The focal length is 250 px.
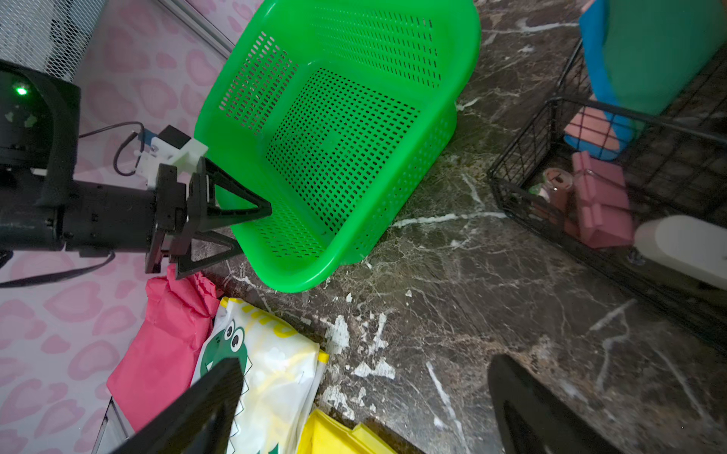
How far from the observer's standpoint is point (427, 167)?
0.253 meters

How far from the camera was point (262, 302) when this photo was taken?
14.31 inches

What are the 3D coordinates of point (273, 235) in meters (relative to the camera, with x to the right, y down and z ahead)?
(-0.091, 0.008, 0.268)

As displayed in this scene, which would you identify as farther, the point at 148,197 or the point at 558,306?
the point at 148,197

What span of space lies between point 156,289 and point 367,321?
1.558 feet

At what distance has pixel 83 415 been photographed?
0.509m

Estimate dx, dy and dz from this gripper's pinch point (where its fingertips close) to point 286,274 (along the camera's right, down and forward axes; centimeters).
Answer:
(-6.3, -1.4, 11.9)

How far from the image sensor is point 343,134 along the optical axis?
342 mm

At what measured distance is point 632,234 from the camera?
150 millimetres

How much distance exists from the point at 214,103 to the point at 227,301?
0.874 ft

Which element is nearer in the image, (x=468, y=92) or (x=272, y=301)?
(x=468, y=92)

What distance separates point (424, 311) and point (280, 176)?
27.6 cm

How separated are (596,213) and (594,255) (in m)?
0.050

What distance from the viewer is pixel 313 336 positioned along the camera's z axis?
0.988 ft

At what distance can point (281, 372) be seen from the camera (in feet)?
0.890

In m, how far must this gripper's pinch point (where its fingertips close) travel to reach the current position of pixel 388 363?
0.168

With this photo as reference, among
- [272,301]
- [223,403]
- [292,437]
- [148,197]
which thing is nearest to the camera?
[223,403]

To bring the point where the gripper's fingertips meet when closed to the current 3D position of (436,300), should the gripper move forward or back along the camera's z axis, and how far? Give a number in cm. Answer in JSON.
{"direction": "forward", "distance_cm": 14.0}

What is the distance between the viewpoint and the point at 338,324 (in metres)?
0.286

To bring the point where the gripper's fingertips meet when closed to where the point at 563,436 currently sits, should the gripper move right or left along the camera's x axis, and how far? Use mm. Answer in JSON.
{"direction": "right", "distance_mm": 47}

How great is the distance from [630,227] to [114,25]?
2.562 ft

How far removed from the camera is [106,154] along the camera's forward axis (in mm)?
489

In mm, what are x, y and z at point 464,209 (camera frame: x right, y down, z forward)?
(99, -16, 241)

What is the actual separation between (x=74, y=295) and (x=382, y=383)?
611 millimetres

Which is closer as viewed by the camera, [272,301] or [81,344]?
[272,301]

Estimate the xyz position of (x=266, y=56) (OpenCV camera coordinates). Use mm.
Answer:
(-137, -232, 371)

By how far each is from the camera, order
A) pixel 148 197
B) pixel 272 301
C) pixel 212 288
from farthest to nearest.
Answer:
pixel 212 288 → pixel 272 301 → pixel 148 197
